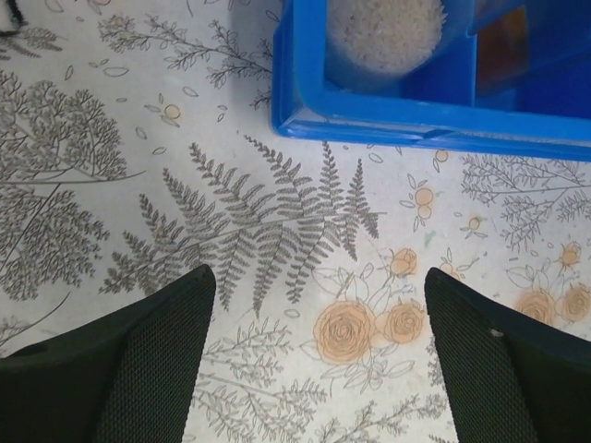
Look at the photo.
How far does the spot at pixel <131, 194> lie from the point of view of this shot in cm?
21.2 cm.
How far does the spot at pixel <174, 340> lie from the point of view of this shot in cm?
11.0 cm.
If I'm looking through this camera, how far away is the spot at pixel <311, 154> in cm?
23.1 cm.
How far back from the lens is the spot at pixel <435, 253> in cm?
25.3 cm.
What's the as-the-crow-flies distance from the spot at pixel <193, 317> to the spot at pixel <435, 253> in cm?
17.7 cm.
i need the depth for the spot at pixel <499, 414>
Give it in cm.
8.5 cm.
